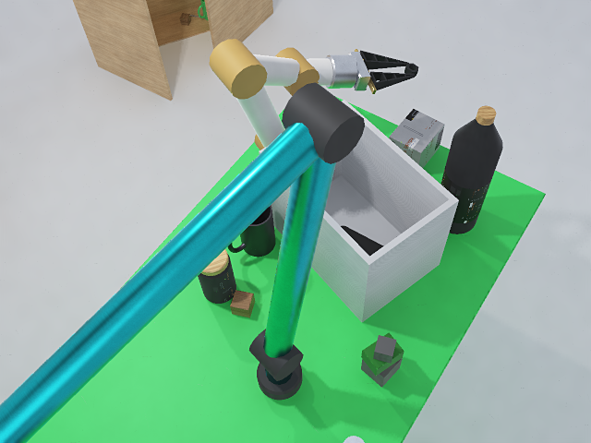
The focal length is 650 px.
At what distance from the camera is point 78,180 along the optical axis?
2.512 meters

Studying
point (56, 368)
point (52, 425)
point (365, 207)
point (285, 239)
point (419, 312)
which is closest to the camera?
point (56, 368)

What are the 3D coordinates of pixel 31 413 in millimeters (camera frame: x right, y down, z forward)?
(-265, 193, 654)

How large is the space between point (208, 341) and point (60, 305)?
1.198 metres

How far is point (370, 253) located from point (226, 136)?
1447 millimetres

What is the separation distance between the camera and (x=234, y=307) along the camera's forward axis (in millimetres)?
1208

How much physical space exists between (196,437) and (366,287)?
15.27 inches

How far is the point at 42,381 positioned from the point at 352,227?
0.785 meters

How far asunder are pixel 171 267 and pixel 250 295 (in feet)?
1.845

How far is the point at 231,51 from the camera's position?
1.050 meters

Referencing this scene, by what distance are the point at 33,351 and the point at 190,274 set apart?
66.11 inches

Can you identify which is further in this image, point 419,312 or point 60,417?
point 419,312

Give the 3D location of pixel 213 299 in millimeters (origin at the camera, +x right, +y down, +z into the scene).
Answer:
(-154, 147, 1230)

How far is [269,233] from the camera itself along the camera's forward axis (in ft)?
4.115

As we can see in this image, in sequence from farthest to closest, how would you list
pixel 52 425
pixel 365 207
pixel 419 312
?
1. pixel 365 207
2. pixel 419 312
3. pixel 52 425

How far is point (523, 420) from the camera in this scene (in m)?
1.954

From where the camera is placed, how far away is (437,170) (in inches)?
55.41

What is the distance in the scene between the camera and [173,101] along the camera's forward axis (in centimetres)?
272.2

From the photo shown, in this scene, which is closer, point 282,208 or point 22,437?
point 22,437

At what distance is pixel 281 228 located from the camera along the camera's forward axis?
131.2 centimetres

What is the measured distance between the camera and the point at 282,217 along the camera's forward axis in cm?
126.8

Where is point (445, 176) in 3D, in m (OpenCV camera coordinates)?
(0.280, -0.084, 1.216)
